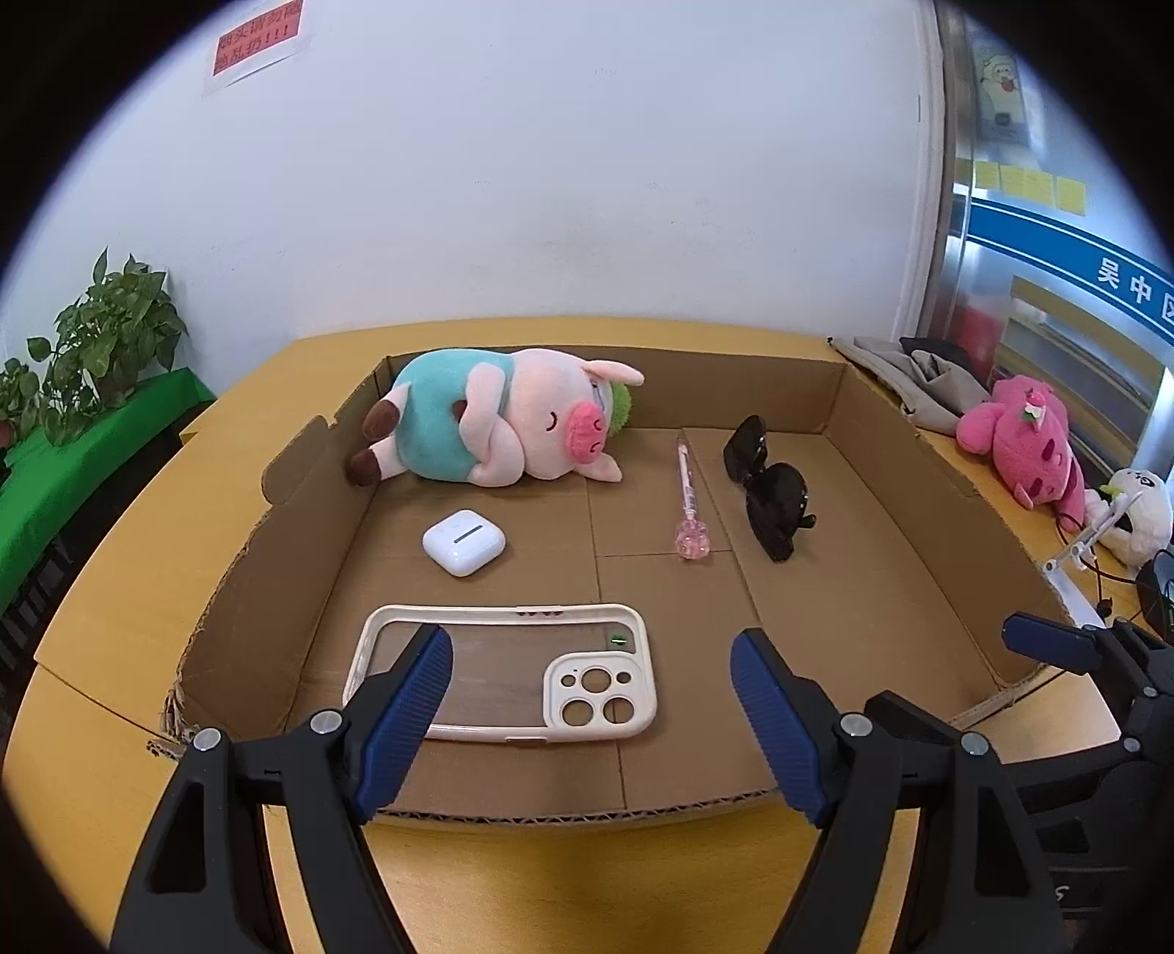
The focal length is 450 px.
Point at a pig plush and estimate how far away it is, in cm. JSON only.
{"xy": [499, 425], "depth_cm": 28.7}
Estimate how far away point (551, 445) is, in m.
0.30
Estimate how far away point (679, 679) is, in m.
0.21
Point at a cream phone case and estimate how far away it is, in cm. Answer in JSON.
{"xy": [513, 671], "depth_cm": 21.2}
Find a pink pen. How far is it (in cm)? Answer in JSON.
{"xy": [689, 506], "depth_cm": 30.7}
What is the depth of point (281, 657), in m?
0.18
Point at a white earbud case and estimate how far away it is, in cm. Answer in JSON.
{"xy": [464, 542], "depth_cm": 25.5}
